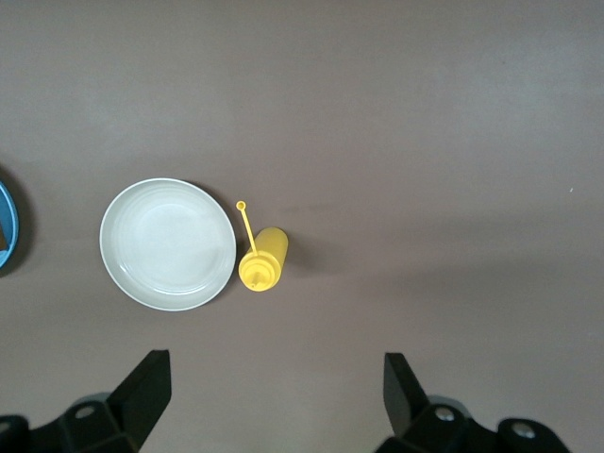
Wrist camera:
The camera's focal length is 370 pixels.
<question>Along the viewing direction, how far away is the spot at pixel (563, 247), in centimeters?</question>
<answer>54.3</answer>
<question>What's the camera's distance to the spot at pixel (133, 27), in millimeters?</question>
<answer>492</answer>
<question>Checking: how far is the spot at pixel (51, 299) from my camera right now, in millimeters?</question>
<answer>575</answer>
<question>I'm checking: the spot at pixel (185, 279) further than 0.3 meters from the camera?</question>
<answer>Yes</answer>
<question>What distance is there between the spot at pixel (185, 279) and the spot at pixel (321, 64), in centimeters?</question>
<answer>37.0</answer>
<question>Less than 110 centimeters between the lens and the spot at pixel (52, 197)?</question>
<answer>Yes</answer>
